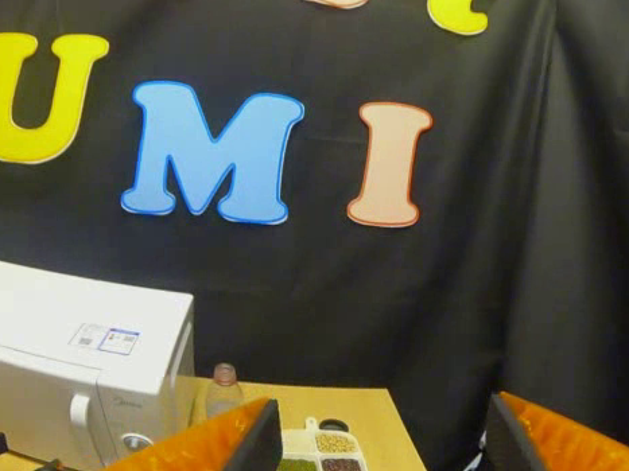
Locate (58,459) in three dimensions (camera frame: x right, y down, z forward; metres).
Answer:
(-0.386, 0.360, 0.456)

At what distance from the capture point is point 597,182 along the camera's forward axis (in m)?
0.701

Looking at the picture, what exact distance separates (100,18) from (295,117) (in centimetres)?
50.0

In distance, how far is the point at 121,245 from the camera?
0.790 m

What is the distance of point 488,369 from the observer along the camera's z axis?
84.9cm

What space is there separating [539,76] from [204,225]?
33.10 inches

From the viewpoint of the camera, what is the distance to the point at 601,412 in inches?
23.52

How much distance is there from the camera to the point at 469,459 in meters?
0.929

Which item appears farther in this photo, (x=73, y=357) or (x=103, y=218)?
(x=103, y=218)

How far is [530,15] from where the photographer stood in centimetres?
85.8

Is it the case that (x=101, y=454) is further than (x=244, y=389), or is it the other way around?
(x=244, y=389)

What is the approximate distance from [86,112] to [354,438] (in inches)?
33.58

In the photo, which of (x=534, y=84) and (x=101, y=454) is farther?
(x=534, y=84)

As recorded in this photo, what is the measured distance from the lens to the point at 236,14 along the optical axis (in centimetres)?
76.3

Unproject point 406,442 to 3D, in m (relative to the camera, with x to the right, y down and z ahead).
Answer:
(0.149, 0.420, 0.673)

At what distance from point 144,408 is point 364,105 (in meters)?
0.723

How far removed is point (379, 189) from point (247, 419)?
75.4cm

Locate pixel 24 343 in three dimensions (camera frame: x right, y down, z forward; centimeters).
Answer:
(-38.1, 15.7, 44.7)

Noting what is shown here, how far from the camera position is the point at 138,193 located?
30.70 inches

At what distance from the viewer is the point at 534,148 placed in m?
0.832

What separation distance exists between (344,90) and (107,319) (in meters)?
0.644
